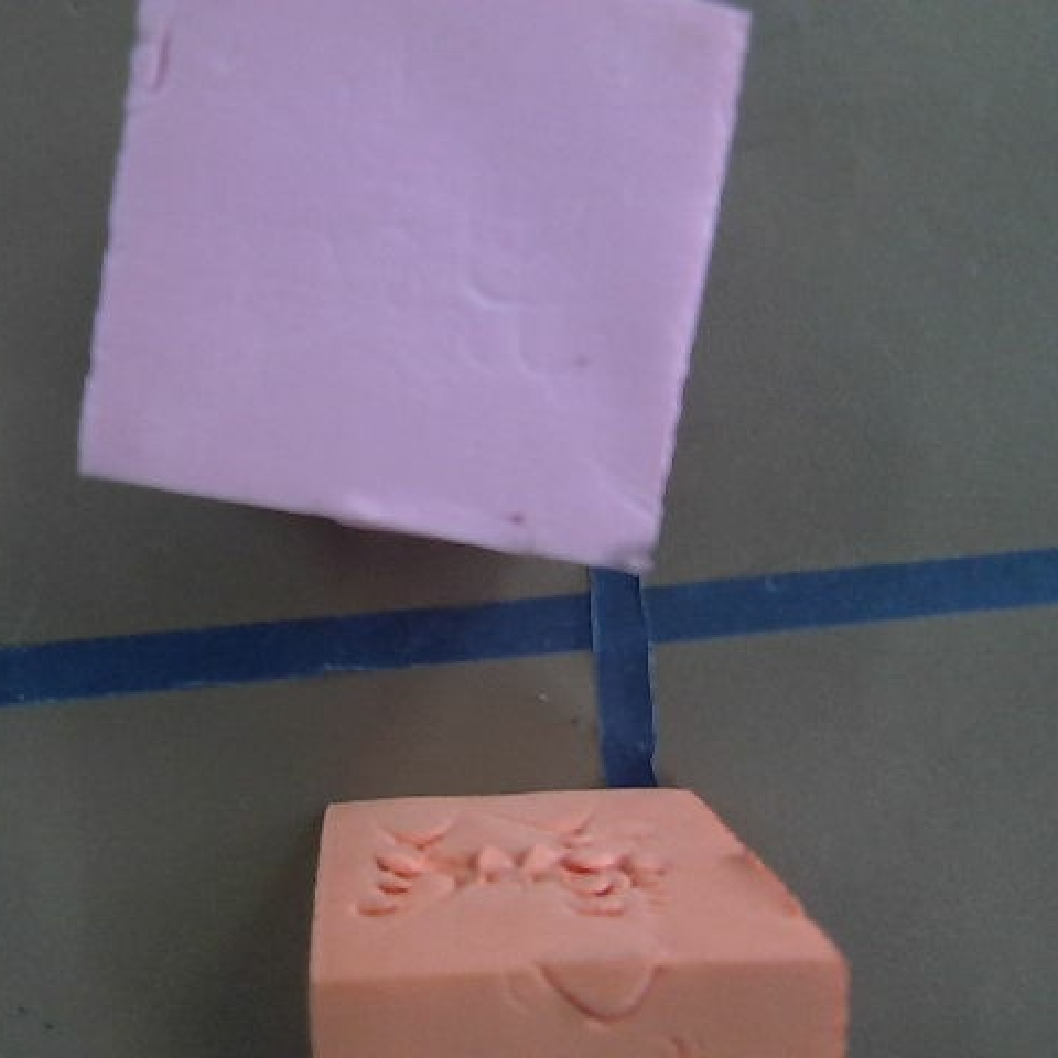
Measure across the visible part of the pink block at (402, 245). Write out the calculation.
True size ~ 6.2 cm
Endpoints: (113, 201), (702, 291)
Apparent size = sqrt((702 - 113)**2 + (291 - 201)**2) = 596 px
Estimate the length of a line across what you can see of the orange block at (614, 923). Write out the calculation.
True size ~ 6.1 cm
Endpoints: (311, 923), (814, 923)
Apparent size = 814 - 311 = 503 px
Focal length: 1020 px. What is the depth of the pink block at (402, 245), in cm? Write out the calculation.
Depth = focal length * true size / apparent size = 1020 * 6.2 / 596 = 10.6 cm
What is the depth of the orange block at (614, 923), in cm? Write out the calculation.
Depth = focal length * true size / apparent size = 1020 * 6.1 / 503 = 12.4 cm
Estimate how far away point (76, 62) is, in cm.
15.9
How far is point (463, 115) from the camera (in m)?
0.105
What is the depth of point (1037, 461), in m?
0.174
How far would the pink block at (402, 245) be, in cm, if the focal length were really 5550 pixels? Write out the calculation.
Depth = focal length * true size / apparent size = 5550 * 6.2 / 596 = 57.7 cm
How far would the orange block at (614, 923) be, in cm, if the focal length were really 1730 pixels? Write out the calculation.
Depth = focal length * true size / apparent size = 1730 * 6.1 / 503 = 21.0 cm
